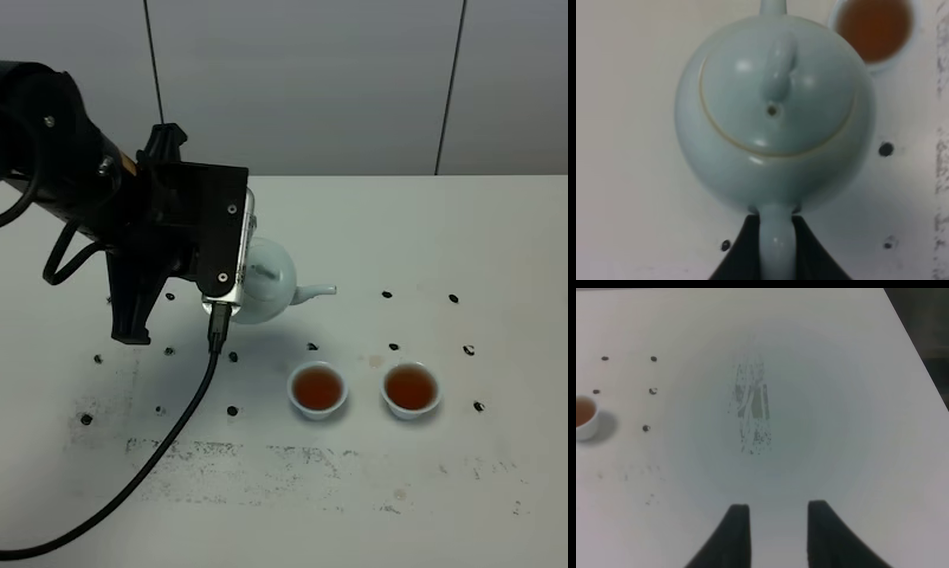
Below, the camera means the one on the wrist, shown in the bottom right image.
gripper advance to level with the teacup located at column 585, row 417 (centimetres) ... 27
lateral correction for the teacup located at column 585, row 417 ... left
